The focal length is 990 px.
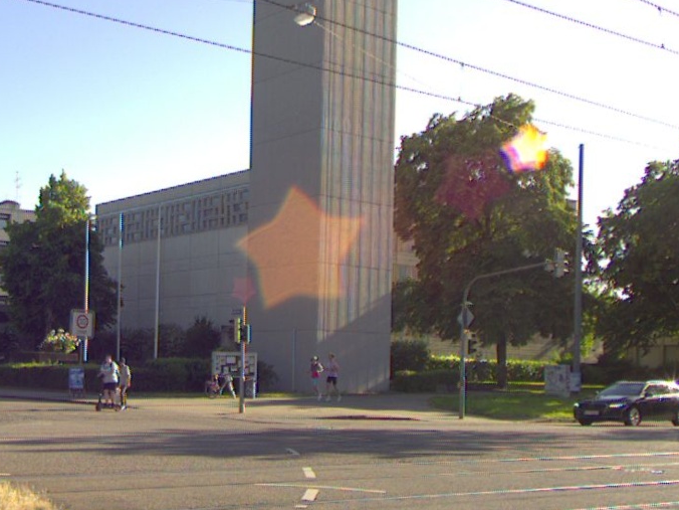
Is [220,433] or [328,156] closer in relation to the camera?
[220,433]

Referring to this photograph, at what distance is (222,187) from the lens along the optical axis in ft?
245

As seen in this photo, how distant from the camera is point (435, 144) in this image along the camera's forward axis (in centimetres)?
6294

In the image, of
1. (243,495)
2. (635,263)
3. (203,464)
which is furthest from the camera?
(635,263)

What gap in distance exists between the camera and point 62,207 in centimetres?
7316

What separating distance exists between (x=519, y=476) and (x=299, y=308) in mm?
34857

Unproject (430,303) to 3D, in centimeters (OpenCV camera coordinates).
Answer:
(518, 286, 6270)

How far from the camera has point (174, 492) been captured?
384 inches

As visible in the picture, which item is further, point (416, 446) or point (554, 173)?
point (554, 173)

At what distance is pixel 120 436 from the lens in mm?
15847

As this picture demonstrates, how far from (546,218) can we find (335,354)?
680 inches

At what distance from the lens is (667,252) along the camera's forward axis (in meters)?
64.7

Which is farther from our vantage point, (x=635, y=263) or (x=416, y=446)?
(x=635, y=263)

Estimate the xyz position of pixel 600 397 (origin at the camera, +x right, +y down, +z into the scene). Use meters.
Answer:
(8.23, 4.57, 35.00)

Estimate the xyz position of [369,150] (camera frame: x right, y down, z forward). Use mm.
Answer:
(1196, -4828, 50647)

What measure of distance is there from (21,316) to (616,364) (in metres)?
47.4

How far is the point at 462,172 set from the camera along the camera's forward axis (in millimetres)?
63668

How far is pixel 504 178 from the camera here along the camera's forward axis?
200 ft

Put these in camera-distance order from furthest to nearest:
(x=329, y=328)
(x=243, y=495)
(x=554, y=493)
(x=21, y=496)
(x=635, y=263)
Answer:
(x=635, y=263) → (x=329, y=328) → (x=554, y=493) → (x=243, y=495) → (x=21, y=496)

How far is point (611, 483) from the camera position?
12580 mm

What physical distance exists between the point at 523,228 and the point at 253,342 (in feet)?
59.1

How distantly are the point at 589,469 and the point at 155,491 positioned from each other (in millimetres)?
6710

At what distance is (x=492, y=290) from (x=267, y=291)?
1586cm
